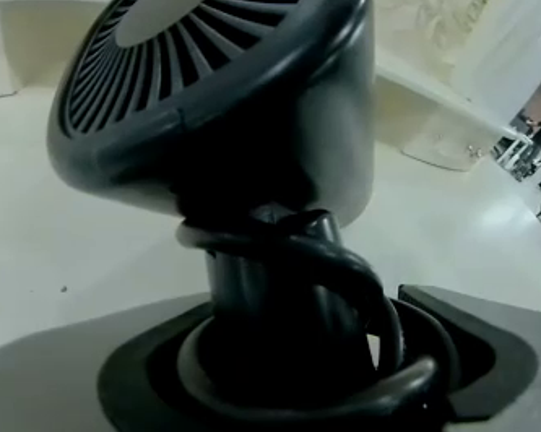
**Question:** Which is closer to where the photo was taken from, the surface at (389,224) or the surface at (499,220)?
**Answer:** The surface at (389,224)

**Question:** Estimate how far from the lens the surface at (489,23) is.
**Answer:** About 13.6 cm

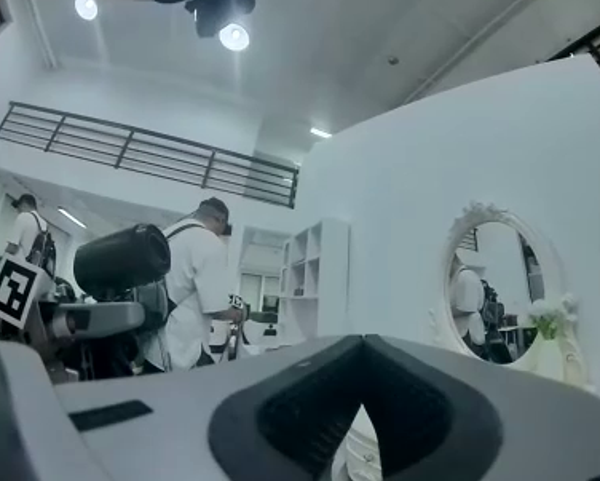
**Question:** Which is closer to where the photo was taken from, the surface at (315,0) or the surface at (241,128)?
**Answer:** The surface at (315,0)

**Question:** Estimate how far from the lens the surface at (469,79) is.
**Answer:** About 311.6 cm

